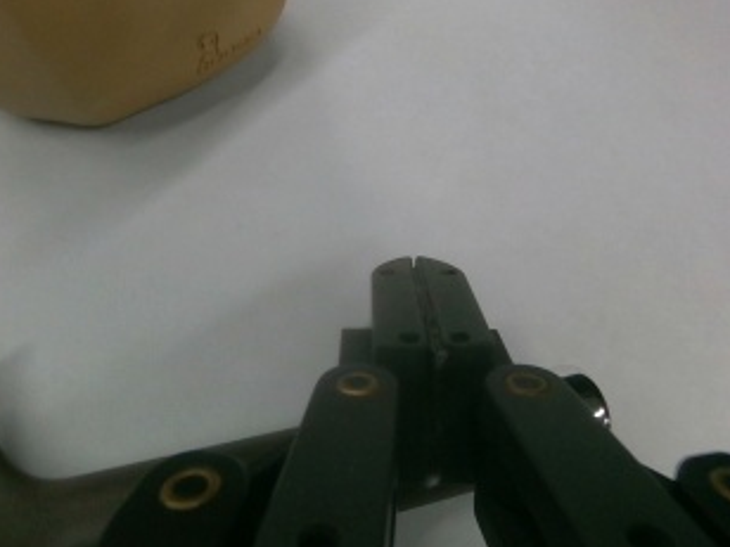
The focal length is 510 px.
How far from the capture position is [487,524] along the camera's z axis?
76mm

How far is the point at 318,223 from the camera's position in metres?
0.122

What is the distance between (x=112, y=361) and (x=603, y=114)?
0.489 ft

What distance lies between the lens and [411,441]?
0.246 feet

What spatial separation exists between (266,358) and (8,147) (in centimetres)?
7.5

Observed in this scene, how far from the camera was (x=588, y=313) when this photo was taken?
0.423ft

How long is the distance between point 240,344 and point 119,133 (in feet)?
0.193

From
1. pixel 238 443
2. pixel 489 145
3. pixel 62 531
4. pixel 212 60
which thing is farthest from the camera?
pixel 489 145

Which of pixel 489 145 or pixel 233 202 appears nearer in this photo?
pixel 233 202

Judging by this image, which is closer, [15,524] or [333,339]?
[15,524]

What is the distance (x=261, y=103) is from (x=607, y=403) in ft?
0.369

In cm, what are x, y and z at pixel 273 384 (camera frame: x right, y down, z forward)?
(-1.9, 2.3, 10.7)

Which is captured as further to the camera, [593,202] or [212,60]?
[593,202]

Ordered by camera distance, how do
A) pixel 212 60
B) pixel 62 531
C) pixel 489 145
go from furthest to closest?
pixel 489 145 → pixel 212 60 → pixel 62 531

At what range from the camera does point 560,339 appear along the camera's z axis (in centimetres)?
12.5

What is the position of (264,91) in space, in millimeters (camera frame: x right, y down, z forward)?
(-26, -48, 133)

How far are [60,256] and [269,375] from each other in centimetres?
5.1

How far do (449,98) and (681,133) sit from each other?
7.7cm

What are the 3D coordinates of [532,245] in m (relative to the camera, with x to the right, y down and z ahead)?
(0.043, -0.007, 0.133)

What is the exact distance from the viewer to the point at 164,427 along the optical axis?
10.0 centimetres

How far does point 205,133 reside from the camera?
0.124 metres

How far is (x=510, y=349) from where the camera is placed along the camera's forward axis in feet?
0.397

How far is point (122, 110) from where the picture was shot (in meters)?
0.114
